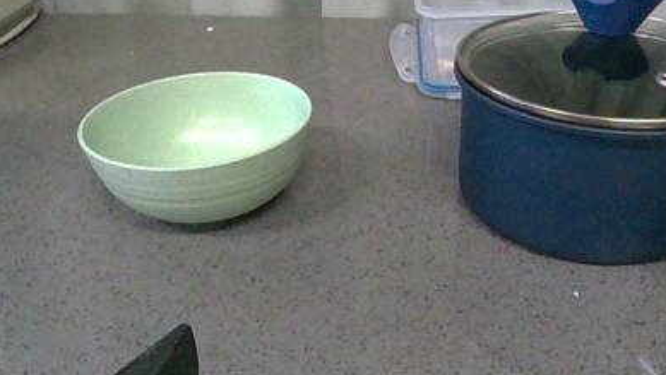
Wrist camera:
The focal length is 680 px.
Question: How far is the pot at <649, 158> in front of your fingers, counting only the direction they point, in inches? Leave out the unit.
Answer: 8.6

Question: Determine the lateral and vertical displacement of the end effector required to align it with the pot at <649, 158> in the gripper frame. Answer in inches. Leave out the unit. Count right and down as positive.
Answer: [+4.3, +3.2]

